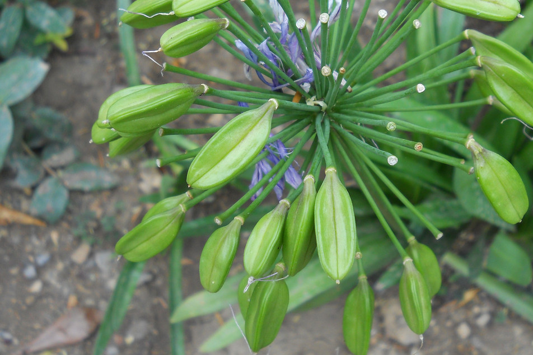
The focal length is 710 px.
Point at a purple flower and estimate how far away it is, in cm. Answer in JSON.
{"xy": [289, 48], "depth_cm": 27.0}
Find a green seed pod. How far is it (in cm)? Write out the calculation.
Pixel: (335, 227)
Edges: (331, 167), (339, 282)
Span in the image = √((339 − 331)² + (282 − 167)²) = 115 px
Real span ≈ 3.8 cm
Depth = focal length × real span / span in the image = 710 × 3.8 / 115 = 23.5 cm
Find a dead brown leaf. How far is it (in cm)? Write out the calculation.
Pixel: (66, 330)
Edges: (19, 353), (101, 312)
Span in the image = √((101 − 19)² + (353 − 312)²) = 92 px
Real span ≈ 5.6 cm
Depth = focal length × real span / span in the image = 710 × 5.6 / 92 = 43.2 cm
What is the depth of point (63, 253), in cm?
46.1
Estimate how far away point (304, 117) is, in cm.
27.4
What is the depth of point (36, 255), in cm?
45.8
